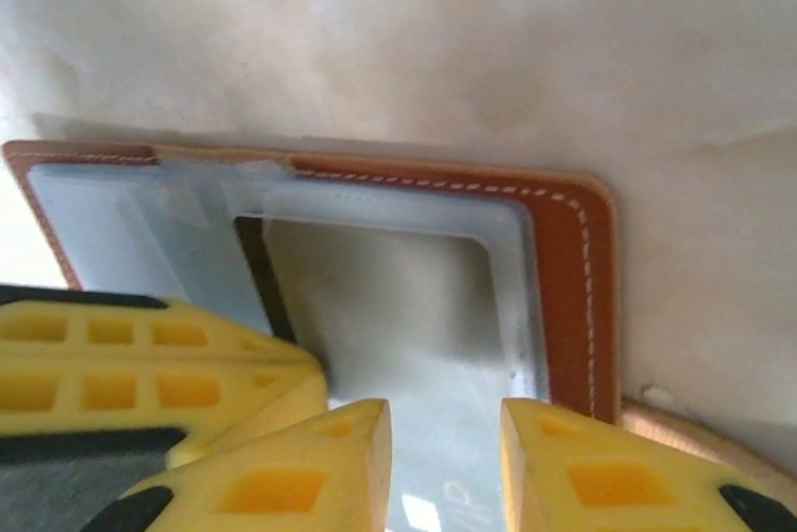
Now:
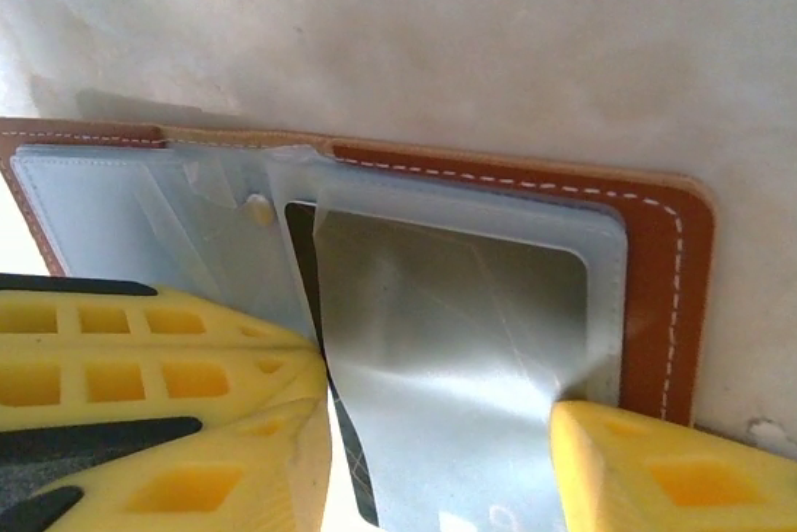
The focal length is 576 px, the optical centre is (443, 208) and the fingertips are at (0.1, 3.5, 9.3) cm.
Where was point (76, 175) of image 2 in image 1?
[80, 194]
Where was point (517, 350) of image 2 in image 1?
[450, 338]
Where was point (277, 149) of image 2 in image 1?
[247, 164]
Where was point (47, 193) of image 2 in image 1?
[59, 209]
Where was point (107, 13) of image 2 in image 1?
[88, 56]
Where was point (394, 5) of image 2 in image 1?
[315, 41]
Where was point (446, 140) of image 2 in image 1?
[372, 149]
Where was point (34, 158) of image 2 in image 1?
[46, 177]
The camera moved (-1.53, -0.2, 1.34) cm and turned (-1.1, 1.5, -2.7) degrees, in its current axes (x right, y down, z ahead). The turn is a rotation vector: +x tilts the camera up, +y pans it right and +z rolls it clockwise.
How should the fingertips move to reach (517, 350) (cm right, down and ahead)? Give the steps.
In image 1: (450, 338)
Lens distortion: small
Without the rotation = (450, 338) rotated by (1.1, -1.5, 2.7) degrees = (429, 326)
Shift in x = 429 - 517 = -88 px
Pixels from centre = 429 - 443 = -14 px
Depth = (focal length * move right - pixels from centre * move ahead) / shift = (576 * (-1.53) - (-14) * 1.34) / (-88) = (-881.28 - (-18.76)) / (-88) = -862.52 / (-88) = 9.8 cm
Right of the camera = (x - centre x) * depth / focal length = (517 - 443) * 9.8 / 576 = 1.3 cm
Down from the camera = (y - centre y) * depth / focal length = (350 - 208) * 9.8 / 576 = 2.4 cm
Offset = (right, down, depth) - fingertips = (1.3, 2.4, 9.8) - (0.1, 3.5, 9.3) = (1.2, -1.1, 0.5) cm
If I closed now, would that point be between the fingertips? maybe
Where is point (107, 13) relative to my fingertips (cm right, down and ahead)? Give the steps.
In image 1: (88, 56)
Lens distortion: small
Without the rotation = (88, 56) rotated by (1.1, -1.5, 2.7) degrees = (73, 24)
Shift in x = 73 - 107 = -34 px
Pixels from centre = 73 - 443 = -370 px
Depth = (focal length * move right - pixels from centre * move ahead) / shift = (576 * (-1.53) - (-370) * 1.34) / (-34) = (-881.28 - (-495.8)) / (-34) = -385.48 / (-34) = 11.3 cm
Right of the camera = (x - centre x) * depth / focal length = (107 - 443) * 11.3 / 576 = -6.6 cm
Down from the camera = (y - centre y) * depth / focal length = (13 - 208) * 11.3 / 576 = -3.8 cm
Offset = (right, down, depth) - fingertips = (-6.6, -3.8, 11.3) - (0.1, 3.5, 9.3) = (-6.7, -7.3, 2.0) cm
If I closed now, would that point be between the fingertips? no
